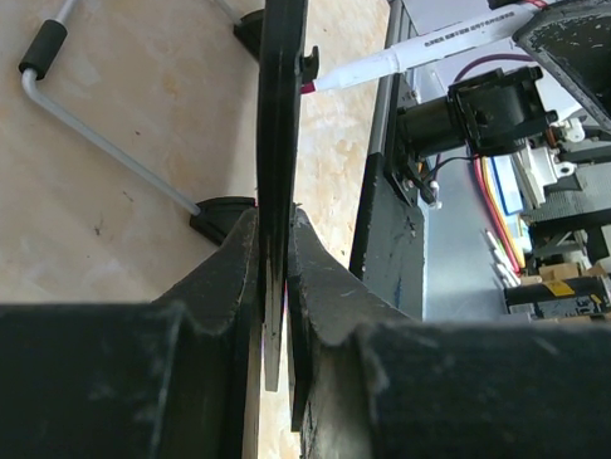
the marker at <483, 30> approach depth from the gripper tips (mm) = 55
the marker at <483, 30> left-right offset from the fingertips (mm; use signs: + is right) = +69
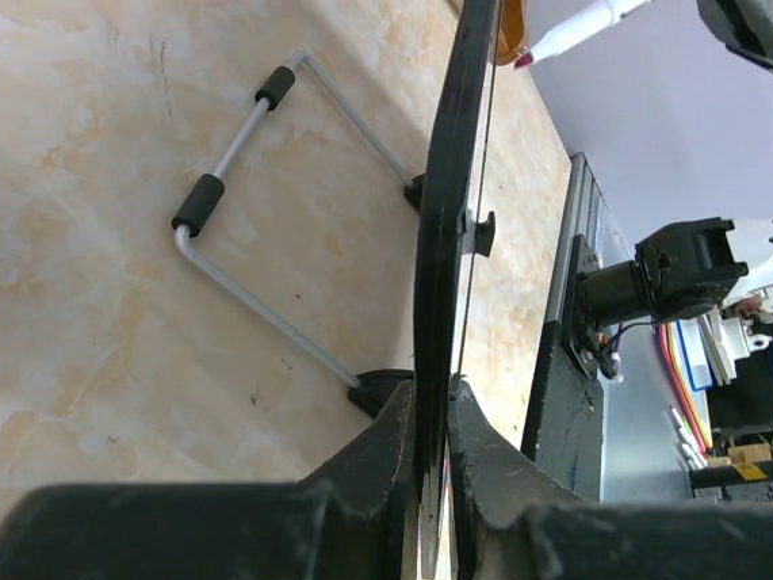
the marker at <580, 21> approach depth from the gripper tips (mm) = 110
the marker at <580, 21> left-right offset from the fingertips (mm; count right as positive) = +49
